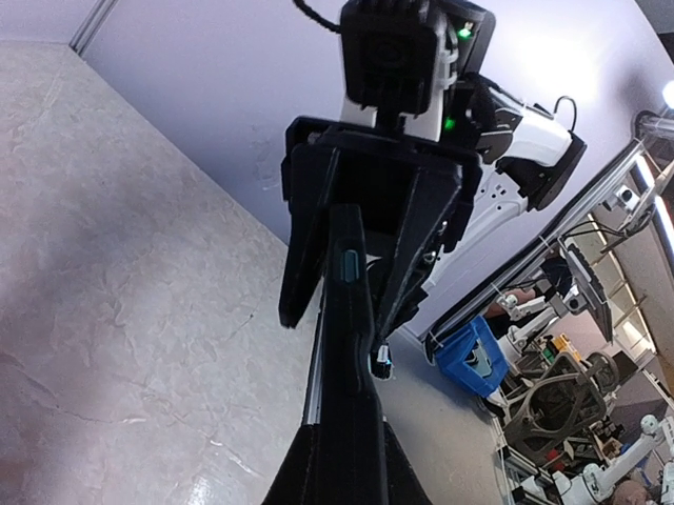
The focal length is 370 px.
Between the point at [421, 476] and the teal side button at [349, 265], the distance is 45.1 cm.
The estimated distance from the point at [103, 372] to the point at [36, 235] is 14.3 cm.
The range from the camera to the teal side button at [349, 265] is 11.0 cm.
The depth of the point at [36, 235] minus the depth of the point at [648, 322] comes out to -384.5 cm.
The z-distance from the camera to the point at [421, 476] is 43.2 cm.
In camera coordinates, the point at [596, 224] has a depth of 67.2 cm.
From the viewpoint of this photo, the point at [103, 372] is 23.4 cm away.
